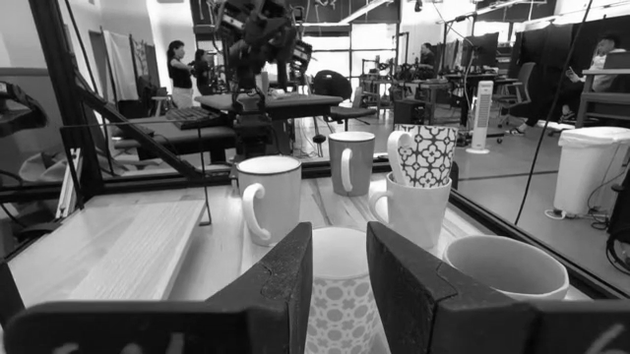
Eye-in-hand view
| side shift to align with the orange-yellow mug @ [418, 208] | Right: 136 mm. |
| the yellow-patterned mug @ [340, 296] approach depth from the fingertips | 94 mm. |
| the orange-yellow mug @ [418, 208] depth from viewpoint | 443 mm. |
